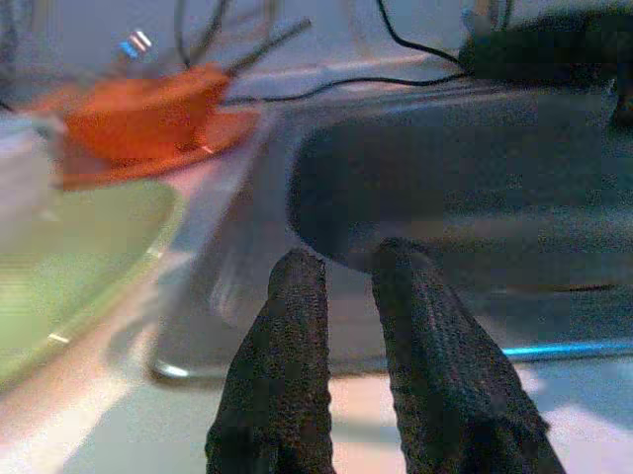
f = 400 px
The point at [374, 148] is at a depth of 44.8 centimeters.
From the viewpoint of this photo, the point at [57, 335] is 14.3 centimeters away.
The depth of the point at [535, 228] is 48.6 centimeters.
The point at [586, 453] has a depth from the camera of 9.5 centimeters.
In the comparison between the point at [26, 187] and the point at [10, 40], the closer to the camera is the point at [26, 187].
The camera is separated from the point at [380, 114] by 44.0 centimeters.
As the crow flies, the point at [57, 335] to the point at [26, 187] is 5.7 centimeters.
